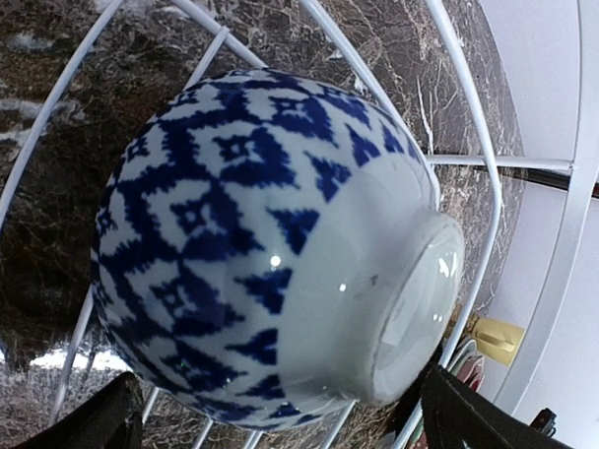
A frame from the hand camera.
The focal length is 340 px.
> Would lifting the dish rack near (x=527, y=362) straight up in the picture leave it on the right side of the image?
yes
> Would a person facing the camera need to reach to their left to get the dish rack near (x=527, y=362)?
yes
